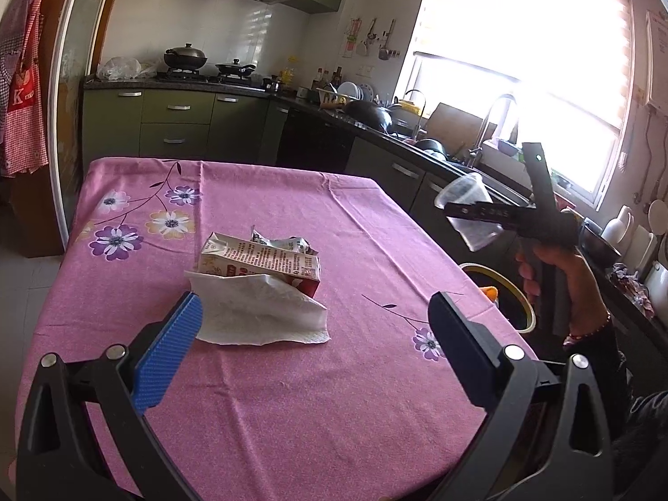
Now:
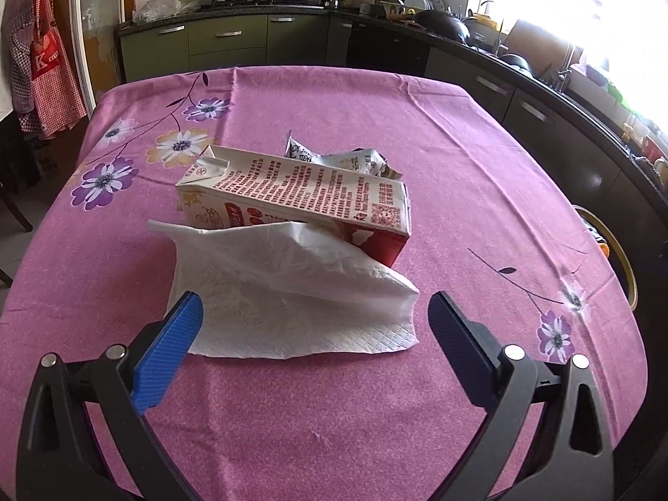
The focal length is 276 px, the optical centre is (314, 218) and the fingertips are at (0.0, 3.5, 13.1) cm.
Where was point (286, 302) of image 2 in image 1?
[257, 318]
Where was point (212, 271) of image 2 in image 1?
[215, 302]
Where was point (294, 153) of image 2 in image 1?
[256, 239]
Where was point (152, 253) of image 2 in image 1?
[172, 293]
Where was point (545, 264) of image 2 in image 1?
[421, 302]
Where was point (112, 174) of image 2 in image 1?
[121, 236]
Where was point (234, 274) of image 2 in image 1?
[229, 304]
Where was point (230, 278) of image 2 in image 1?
[226, 307]
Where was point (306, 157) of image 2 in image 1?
[263, 241]
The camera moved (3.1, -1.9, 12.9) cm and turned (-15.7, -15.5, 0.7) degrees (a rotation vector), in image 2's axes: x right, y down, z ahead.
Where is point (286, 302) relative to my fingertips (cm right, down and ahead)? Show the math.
Match in image 1: (257, 318)
Lens distortion: too large to triangulate
Depth ~ 13.4 cm
Right of the camera = (x - centre x) * depth / focal length = (286 - 314) * 13.4 / 276 = -1.4 cm
Down from the camera = (y - centre y) * depth / focal length = (302 - 218) * 13.4 / 276 = 4.1 cm
From the fingertips = (right, down, depth) - fingertips = (-1.4, 4.1, 13.4) - (0.0, 3.5, 13.1) = (-1.4, 0.6, 0.3) cm
If I closed now, would that point be between the fingertips? yes
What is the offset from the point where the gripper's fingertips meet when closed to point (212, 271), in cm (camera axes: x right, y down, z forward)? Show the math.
Match in image 1: (215, 302)
Lens distortion: too large to triangulate
Depth ~ 13.9 cm
Right of the camera ~ -5.5 cm
Down from the camera ~ 2.8 cm
From the fingertips = (right, down, depth) - fingertips = (-5.5, 2.8, 13.9) - (0.0, 3.5, 13.1) = (-5.5, -0.7, 0.8) cm
If I closed now, would that point be between the fingertips? no
